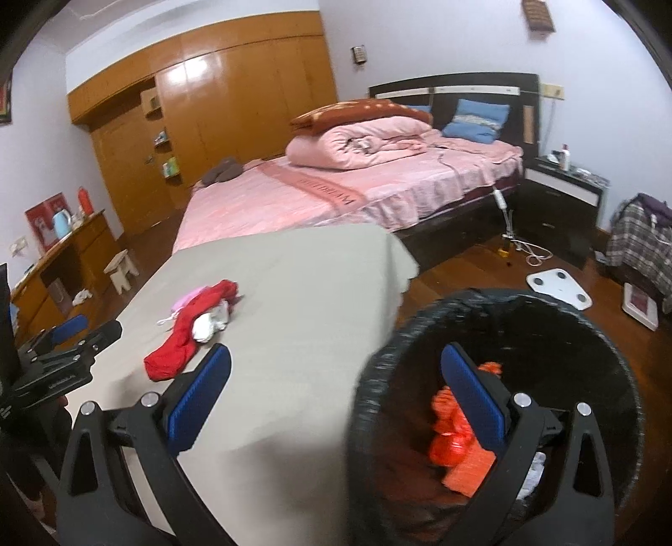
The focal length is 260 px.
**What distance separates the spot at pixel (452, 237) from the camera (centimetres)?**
115.2 centimetres

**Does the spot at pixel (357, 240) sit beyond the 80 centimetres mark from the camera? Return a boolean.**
False

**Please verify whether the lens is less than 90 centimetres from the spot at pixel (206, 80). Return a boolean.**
False

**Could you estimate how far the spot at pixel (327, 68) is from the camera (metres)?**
2.684 metres

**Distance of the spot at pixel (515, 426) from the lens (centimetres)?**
5.3 centimetres

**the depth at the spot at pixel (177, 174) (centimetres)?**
271.8 centimetres

